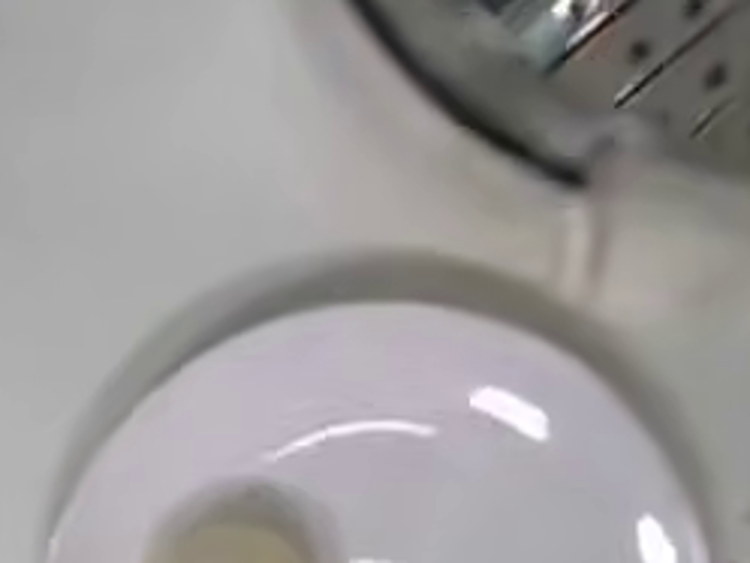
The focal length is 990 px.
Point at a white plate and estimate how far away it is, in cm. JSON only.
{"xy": [477, 480], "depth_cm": 46.2}
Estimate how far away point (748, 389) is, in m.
0.481
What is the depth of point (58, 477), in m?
0.451
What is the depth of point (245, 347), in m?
0.428
